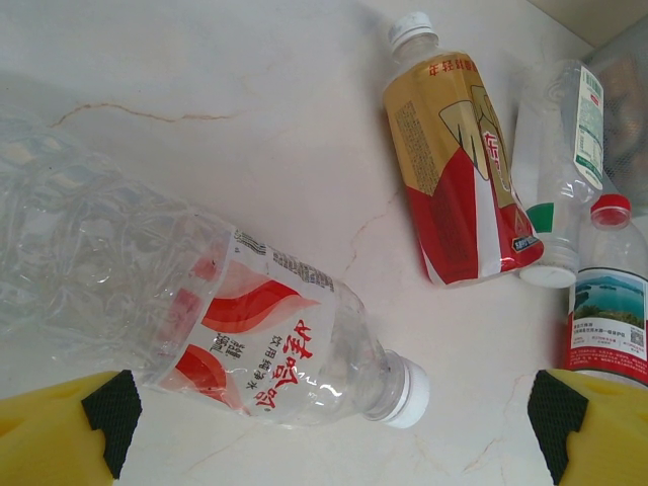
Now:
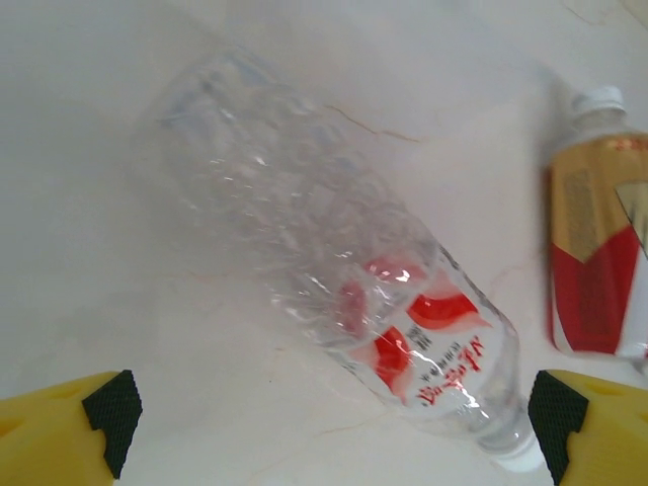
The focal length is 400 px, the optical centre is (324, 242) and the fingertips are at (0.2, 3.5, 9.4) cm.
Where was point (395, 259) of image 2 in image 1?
[172, 268]
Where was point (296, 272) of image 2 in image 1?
[47, 322]
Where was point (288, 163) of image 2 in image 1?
out of view
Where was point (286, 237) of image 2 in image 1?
[14, 287]
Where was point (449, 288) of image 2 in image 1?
[251, 279]
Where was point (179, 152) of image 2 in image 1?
out of view
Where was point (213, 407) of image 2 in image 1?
out of view
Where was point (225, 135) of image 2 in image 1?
out of view
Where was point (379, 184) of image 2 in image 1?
[137, 188]
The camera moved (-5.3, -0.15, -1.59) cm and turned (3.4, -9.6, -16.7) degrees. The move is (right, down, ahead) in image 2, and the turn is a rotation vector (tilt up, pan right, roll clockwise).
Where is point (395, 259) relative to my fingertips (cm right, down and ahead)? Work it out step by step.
Match in image 1: (172, 268)
Lens distortion: small
Corrected for the turn = (172, 268) rotated by (-3.4, 9.6, 16.7) degrees = (239, 256)
Shift in x = 239 - 395 = -156 px
Pixels from centre = 239 - 324 = -85 px
Depth = (focal length * move right - pixels from centre * move ahead) / shift = (400 * (-5.3) - (-85) * (-1.59)) / (-156) = (-2120 - 135.15) / (-156) = -2255.15 / (-156) = 14.5 cm
Right of the camera = (x - centre x) * depth / focal length = (395 - 324) * 14.5 / 400 = 2.6 cm
Down from the camera = (y - centre y) * depth / focal length = (259 - 242) * 14.5 / 400 = 0.6 cm
Offset = (right, down, depth) - fingertips = (2.6, 0.6, 14.5) - (0.2, 3.5, 9.4) = (2.4, -2.9, 5.1) cm
Would closing now pinch that exact spot? no
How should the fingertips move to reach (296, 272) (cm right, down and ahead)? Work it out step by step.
Match in image 1: (47, 322)
Lens distortion: small
Corrected for the turn = (47, 322) rotated by (-3.4, 9.6, 16.7) degrees = (121, 271)
Shift in x = 121 - 296 = -175 px
Pixels from centre = 121 - 324 = -203 px
Depth = (focal length * move right - pixels from centre * move ahead) / shift = (400 * (-5.3) - (-203) * (-1.59)) / (-175) = (-2120 - 322.77) / (-175) = -2442.77 / (-175) = 14.0 cm
Right of the camera = (x - centre x) * depth / focal length = (296 - 324) * 14.0 / 400 = -1.0 cm
Down from the camera = (y - centre y) * depth / focal length = (272 - 242) * 14.0 / 400 = 1.1 cm
Offset = (right, down, depth) - fingertips = (-1.0, 1.1, 14.0) - (0.2, 3.5, 9.4) = (-1.2, -2.4, 4.6) cm
Would closing now pinch that exact spot? no
